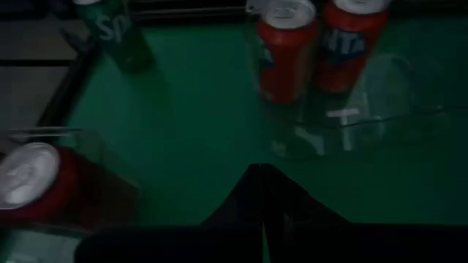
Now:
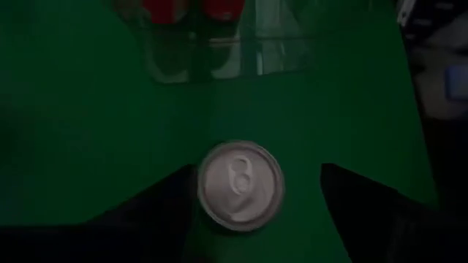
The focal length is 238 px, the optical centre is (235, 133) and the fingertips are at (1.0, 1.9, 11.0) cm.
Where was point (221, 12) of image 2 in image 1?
[335, 87]
